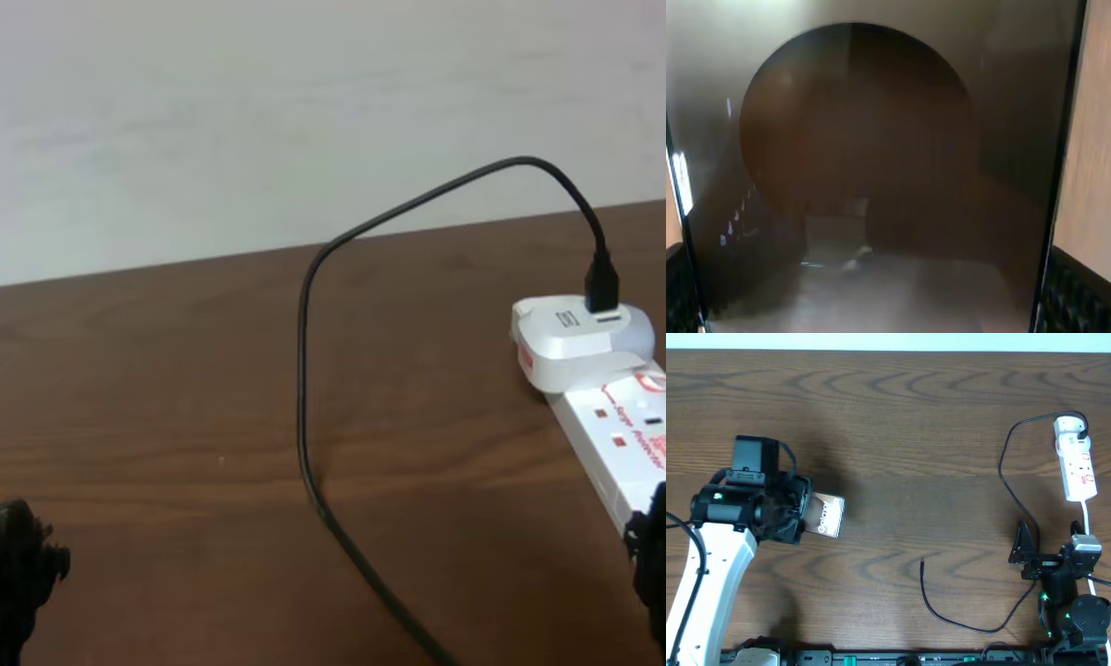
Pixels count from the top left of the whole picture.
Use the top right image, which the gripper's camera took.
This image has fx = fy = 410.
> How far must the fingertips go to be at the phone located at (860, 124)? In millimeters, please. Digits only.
36
